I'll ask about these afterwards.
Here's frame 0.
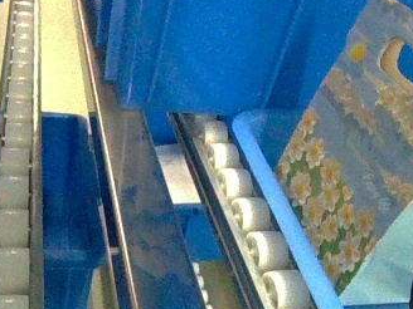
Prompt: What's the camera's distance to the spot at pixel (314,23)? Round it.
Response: About 39 cm.

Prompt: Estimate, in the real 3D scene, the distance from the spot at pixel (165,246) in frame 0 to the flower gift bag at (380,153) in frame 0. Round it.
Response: About 13 cm.

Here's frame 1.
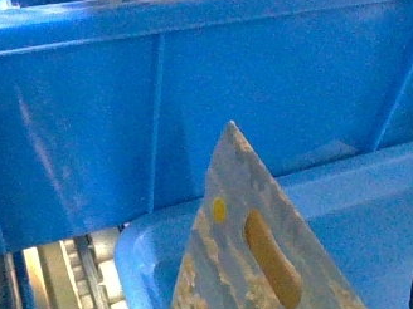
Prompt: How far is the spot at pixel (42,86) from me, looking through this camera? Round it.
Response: About 24 cm.

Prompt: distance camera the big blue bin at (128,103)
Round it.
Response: About 27 cm.

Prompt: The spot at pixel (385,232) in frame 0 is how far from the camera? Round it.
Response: About 27 cm.

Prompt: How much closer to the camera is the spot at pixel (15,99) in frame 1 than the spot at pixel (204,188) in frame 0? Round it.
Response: 17 cm.

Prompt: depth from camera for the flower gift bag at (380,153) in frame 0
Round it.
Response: About 29 cm.

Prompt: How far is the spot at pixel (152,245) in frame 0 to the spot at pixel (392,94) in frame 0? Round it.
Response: About 16 cm.

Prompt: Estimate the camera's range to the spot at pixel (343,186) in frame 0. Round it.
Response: About 31 cm.

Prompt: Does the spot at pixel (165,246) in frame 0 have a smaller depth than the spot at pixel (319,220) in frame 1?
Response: Yes.

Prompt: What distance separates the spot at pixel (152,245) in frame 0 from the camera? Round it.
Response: About 29 cm.

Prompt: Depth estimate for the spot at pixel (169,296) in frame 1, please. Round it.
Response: About 33 cm.

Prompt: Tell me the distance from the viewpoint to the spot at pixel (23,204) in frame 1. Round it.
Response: About 29 cm.

